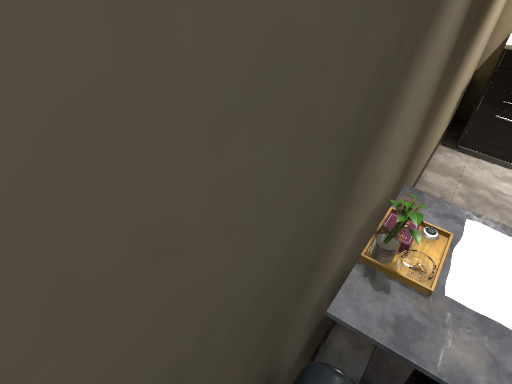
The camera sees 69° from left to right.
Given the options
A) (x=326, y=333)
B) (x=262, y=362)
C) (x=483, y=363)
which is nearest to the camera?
(x=262, y=362)

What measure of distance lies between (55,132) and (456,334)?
1055 millimetres

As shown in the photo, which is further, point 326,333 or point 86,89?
point 326,333

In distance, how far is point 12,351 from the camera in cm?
19.1

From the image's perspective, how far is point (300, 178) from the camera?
468mm

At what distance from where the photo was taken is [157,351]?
33.1 centimetres

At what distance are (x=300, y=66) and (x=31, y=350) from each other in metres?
0.289

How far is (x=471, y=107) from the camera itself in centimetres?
360.7

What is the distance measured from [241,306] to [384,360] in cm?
143.6

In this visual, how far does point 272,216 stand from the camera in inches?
17.27

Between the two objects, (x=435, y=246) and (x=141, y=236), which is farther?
(x=435, y=246)

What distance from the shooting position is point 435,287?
1.059 meters

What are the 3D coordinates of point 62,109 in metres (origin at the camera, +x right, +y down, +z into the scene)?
(-0.083, -0.035, 0.159)

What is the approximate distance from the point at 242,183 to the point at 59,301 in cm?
17.5

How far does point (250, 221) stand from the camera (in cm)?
38.8

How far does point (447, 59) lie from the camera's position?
126.9 centimetres

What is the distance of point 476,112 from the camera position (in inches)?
121.31

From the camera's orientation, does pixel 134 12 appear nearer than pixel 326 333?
Yes

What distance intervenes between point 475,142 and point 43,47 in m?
3.714

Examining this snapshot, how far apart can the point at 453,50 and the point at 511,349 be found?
38.10 inches

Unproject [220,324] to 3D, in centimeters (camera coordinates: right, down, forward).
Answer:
(-4.2, 15.7, 44.2)

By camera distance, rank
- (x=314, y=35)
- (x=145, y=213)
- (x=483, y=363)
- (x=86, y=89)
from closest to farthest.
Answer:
(x=86, y=89)
(x=145, y=213)
(x=314, y=35)
(x=483, y=363)

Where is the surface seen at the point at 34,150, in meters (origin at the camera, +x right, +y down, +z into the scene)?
(-0.093, -0.017, 0.156)
